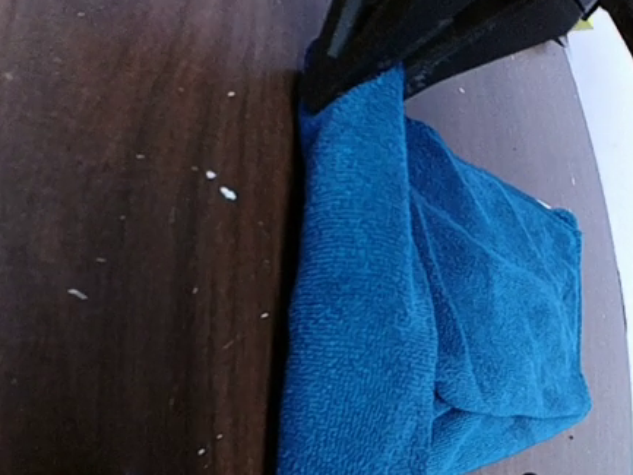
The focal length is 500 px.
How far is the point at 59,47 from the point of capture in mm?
105

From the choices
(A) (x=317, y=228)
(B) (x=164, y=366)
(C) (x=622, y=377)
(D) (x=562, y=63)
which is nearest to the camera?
(B) (x=164, y=366)

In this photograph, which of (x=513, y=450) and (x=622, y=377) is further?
(x=622, y=377)

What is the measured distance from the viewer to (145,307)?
0.361 feet

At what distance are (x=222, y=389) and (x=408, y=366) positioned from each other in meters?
0.05

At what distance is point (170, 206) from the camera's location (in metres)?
0.12

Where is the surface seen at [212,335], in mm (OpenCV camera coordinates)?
(-26, 25, 121)

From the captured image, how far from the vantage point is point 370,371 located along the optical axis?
0.391ft

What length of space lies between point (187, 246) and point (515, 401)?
16.1 cm

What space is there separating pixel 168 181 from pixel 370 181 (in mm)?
53

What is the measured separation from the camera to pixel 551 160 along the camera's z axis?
391 millimetres

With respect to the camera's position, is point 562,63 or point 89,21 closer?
point 89,21

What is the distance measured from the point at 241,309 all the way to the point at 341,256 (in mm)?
30

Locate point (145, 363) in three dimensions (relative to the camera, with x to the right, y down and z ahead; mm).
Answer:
(-39, 29, 107)

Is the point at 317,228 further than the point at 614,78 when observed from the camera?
No

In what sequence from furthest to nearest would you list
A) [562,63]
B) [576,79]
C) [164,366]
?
[576,79] > [562,63] > [164,366]

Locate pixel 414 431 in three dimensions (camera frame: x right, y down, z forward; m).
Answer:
(0.024, 0.048, 0.115)

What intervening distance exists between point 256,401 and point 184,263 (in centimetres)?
4.1

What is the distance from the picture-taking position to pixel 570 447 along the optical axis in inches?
11.73

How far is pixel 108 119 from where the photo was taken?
0.11m

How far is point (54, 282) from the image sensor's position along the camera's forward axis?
0.313 ft

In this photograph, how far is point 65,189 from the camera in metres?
0.10

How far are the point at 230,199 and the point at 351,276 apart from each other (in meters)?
0.04
